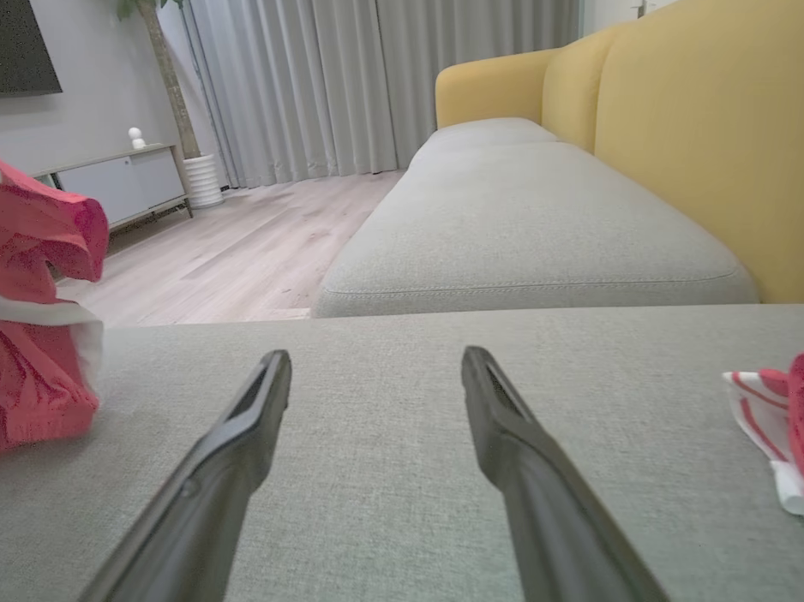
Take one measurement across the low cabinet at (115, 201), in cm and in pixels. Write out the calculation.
Real size ≈ 36.5 cm
Endpoints: (105, 158), (121, 225)
Size in the image = √((121 − 105)² + (225 − 158)²) = 69 px
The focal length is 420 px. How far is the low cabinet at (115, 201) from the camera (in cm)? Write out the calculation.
Depth = focal length × real size ÷ size in the image = 420 × 36.5 ÷ 69 = 222.2 cm
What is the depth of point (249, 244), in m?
2.119
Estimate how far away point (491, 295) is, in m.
0.519
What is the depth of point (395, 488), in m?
0.206
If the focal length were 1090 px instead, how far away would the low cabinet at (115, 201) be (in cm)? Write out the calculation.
Depth = focal length × real size ÷ size in the image = 1090 × 36.5 ÷ 69 = 576.6 cm
